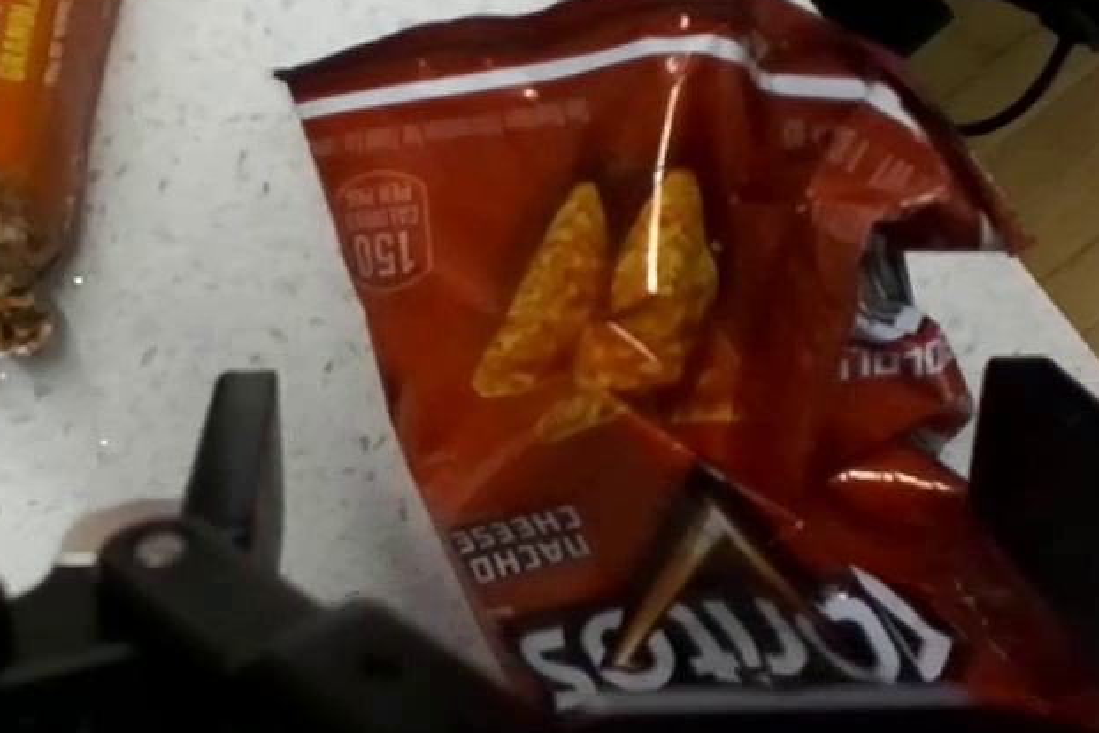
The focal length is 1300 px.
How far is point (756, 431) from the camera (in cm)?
18.1
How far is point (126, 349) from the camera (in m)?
0.244
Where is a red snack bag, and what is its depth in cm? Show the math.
Position in the image: (622, 167)
Edges: (405, 449), (940, 338)
Span in pixels = sqrt((940 - 405)^2 + (449 - 338)^2) = 546 px
Actual span ≈ 7.8 cm
Distance from the camera = focal length * actual span / span in pixels = 1300 * 7.8 / 546 = 18.6 cm
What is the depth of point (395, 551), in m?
0.248
